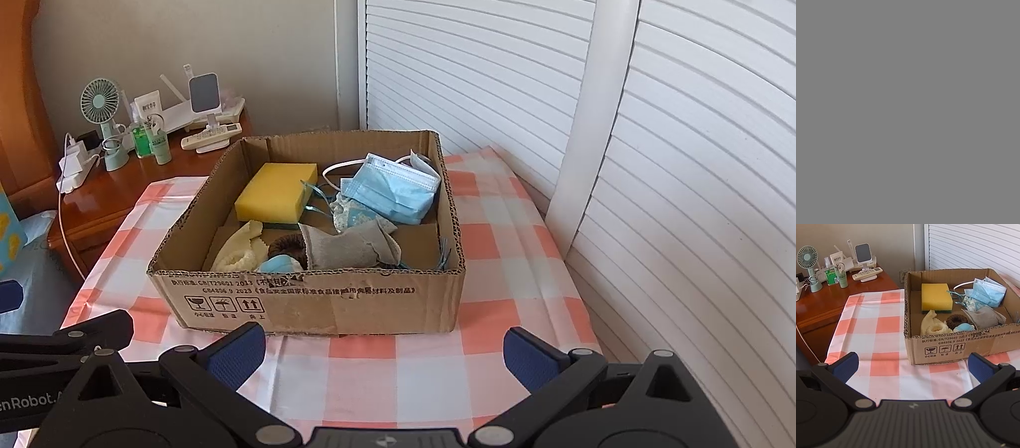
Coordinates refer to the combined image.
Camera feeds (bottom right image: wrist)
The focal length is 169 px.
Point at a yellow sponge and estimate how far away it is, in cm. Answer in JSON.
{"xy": [936, 297], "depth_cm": 38.0}
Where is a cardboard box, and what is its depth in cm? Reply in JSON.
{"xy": [951, 346], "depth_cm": 26.8}
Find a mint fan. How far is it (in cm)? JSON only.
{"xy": [808, 259], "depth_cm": 59.6}
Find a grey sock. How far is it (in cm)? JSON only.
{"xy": [985, 318], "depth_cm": 31.2}
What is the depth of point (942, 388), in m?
0.261
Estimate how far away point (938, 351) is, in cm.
27.4
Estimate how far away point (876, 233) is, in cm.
85.4
